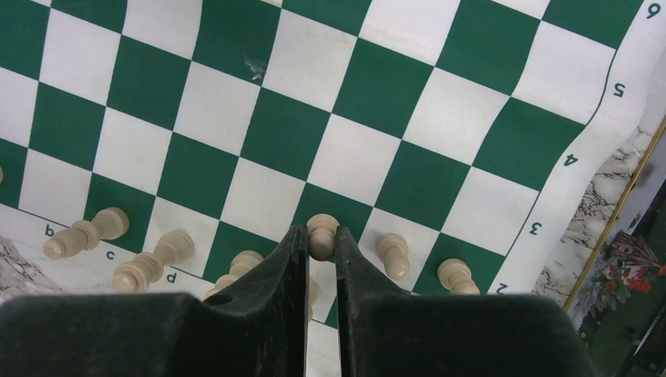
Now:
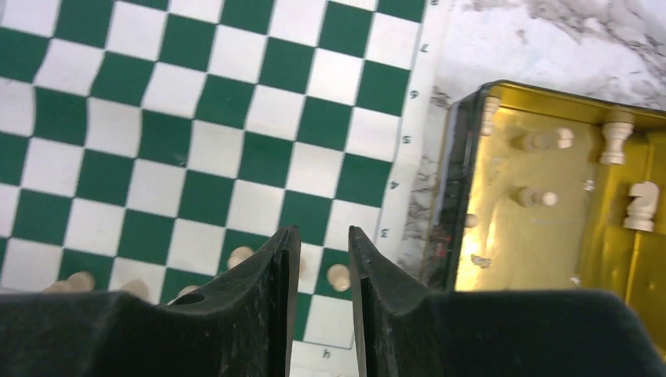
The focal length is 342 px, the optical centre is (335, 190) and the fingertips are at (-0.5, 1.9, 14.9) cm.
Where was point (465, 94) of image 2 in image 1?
out of view
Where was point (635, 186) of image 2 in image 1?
out of view
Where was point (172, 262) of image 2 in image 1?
[228, 216]
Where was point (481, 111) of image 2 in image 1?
out of view
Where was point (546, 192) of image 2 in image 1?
out of view
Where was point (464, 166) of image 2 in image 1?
out of view
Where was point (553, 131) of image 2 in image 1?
out of view
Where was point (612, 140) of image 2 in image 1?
out of view
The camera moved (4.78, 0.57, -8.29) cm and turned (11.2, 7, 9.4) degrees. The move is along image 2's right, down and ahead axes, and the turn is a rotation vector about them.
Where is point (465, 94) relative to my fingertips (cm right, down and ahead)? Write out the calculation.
In image 1: out of view, so can't triangulate
Depth by eye ≈ 26.4 cm
Right of the camera = (x − centre x) × depth / focal length = (465 − 335) × 26.4 / 342 = 10.0 cm
Down from the camera = (y − centre y) × depth / focal length = (94 − 190) × 26.4 / 342 = -7.4 cm
From the fingertips = (right, down, depth) − fingertips = (10.0, -7.4, 26.4) − (-0.5, 1.9, 14.9) = (10.5, -9.3, 11.5) cm
Between the fingers? no
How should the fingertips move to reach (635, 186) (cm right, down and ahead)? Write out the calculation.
In image 1: out of view, so can't triangulate
Depth by eye ≈ 26.1 cm
Right of the camera ≈ 23.3 cm
Down from the camera ≈ -0.3 cm
From the fingertips = (right, down, depth) − fingertips = (23.3, -0.3, 26.1) − (-0.5, 1.9, 14.9) = (23.8, -2.2, 11.2) cm
Between the fingers? no
